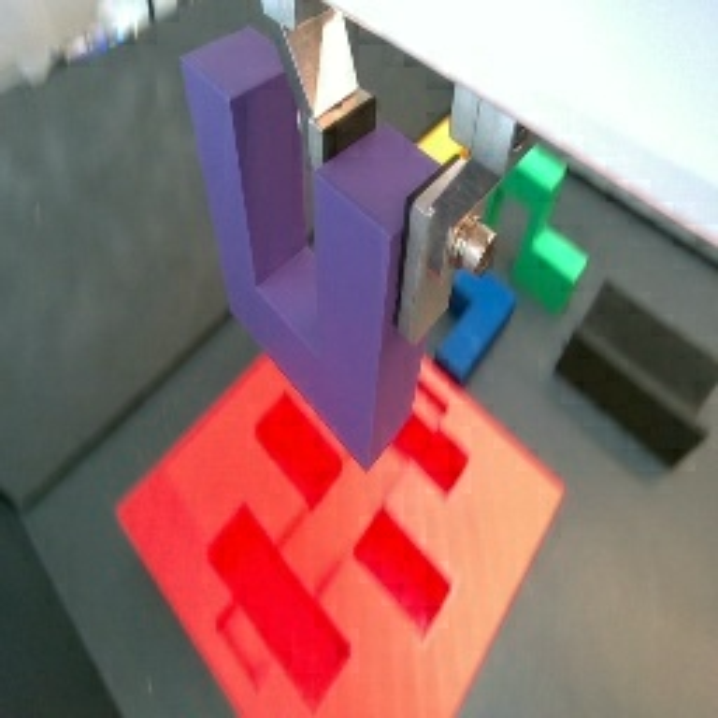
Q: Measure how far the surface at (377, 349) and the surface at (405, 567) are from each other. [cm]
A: The distance separating the surface at (377, 349) and the surface at (405, 567) is roughly 21.3 cm.
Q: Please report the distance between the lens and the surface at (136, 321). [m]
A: In camera coordinates, the surface at (136, 321) has a depth of 0.398 m.
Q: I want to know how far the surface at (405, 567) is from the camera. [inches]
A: In this image, the depth of the surface at (405, 567) is roughly 12.8 in.
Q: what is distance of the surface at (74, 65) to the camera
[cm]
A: The surface at (74, 65) is at a depth of 35.8 cm.
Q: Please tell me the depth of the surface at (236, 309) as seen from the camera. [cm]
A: From the viewpoint of this photo, the surface at (236, 309) is 23.8 cm away.
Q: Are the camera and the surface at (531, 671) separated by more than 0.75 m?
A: Nope.
